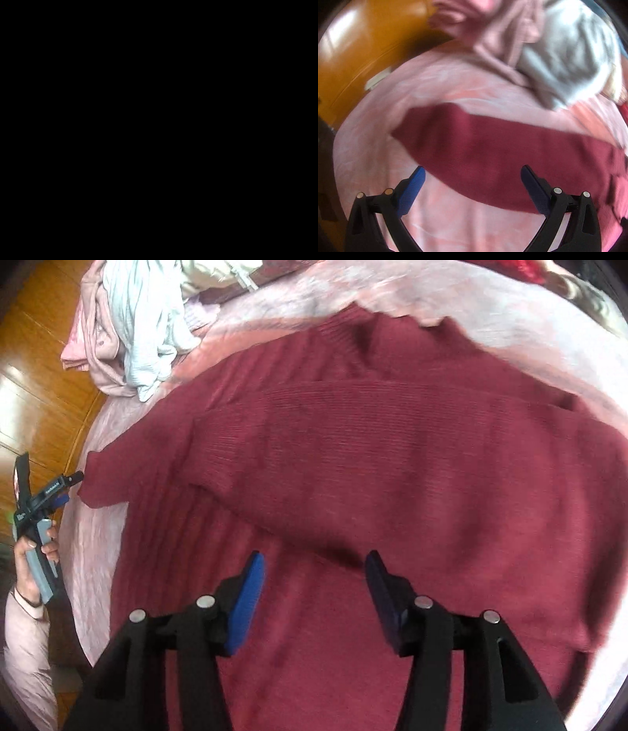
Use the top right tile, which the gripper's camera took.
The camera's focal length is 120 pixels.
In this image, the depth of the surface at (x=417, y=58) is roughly 14.6 inches.
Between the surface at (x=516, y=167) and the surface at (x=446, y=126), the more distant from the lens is the surface at (x=446, y=126).
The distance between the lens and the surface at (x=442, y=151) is 6.8 inches.
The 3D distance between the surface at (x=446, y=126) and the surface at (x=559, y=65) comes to 10.5 inches.
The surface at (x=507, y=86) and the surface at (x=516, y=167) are 7.0 inches apart.
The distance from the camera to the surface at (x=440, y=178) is 6.0 inches.
